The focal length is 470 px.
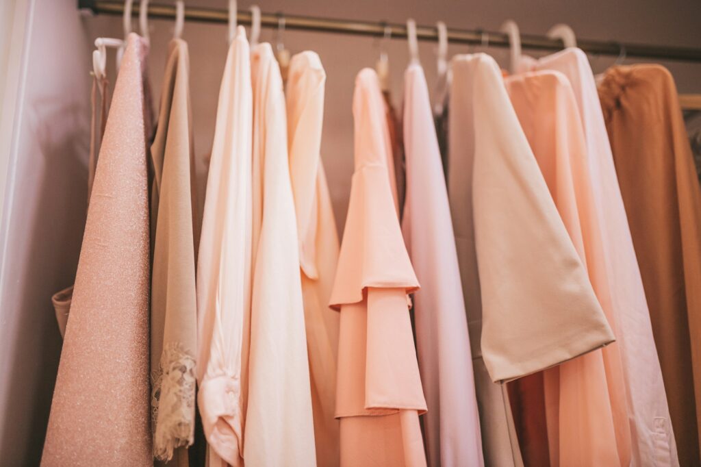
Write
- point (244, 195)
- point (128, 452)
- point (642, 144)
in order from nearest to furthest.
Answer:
point (128, 452)
point (244, 195)
point (642, 144)

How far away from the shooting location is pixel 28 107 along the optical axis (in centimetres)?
65

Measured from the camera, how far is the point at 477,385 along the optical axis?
66cm

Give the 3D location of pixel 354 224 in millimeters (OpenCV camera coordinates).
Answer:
(6, -13, 678)

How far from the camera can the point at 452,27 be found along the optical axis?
3.80ft

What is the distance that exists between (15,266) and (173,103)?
295 mm

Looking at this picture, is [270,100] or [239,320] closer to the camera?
[239,320]

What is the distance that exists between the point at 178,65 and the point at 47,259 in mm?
343

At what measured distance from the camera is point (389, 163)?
0.75 meters

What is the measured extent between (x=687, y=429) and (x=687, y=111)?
1.92 feet

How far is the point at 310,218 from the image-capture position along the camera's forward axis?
717mm

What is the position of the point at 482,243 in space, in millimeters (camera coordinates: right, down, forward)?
(181, 14, 654)

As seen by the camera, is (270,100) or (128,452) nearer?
(128,452)

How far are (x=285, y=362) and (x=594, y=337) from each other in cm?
37

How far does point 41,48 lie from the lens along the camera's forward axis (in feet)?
2.28

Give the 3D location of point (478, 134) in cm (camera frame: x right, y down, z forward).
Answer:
(19, -15, 70)

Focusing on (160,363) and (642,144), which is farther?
(642,144)

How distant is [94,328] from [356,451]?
0.35 metres

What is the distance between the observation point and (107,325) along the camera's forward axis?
55 cm

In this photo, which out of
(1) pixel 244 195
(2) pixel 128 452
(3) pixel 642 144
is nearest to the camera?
(2) pixel 128 452

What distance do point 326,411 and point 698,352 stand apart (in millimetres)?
519

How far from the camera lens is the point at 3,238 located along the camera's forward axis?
0.59 m

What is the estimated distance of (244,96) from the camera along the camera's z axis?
0.69 metres
